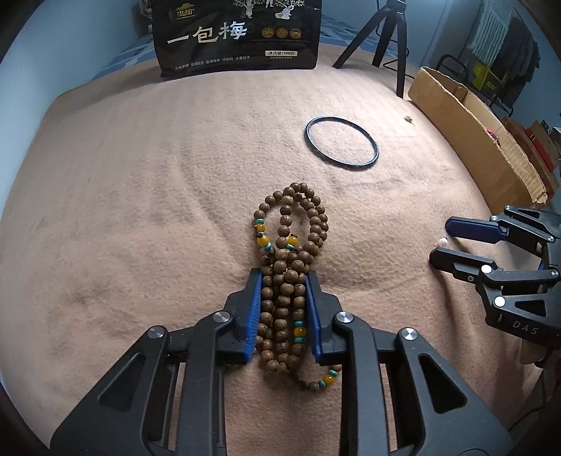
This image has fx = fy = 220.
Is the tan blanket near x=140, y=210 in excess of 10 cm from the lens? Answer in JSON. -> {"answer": true}
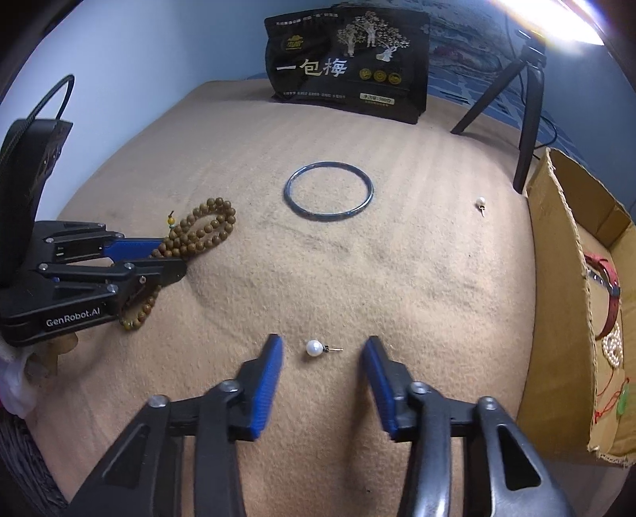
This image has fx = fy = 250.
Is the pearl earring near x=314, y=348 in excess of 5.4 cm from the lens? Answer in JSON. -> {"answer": true}
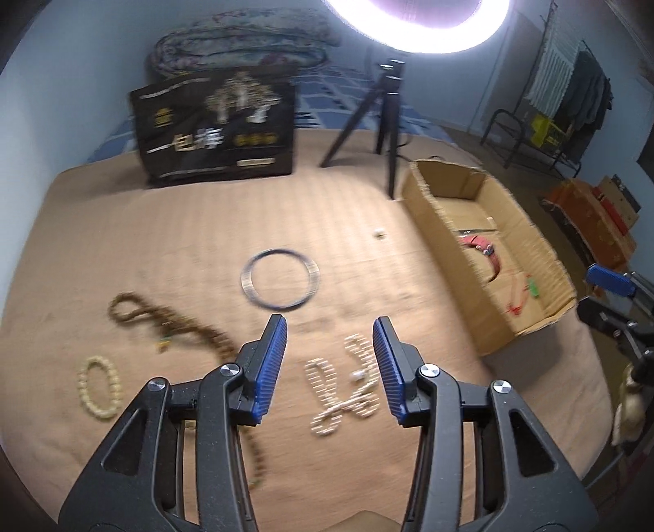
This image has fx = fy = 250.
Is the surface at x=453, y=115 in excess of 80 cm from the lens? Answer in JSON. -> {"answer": true}
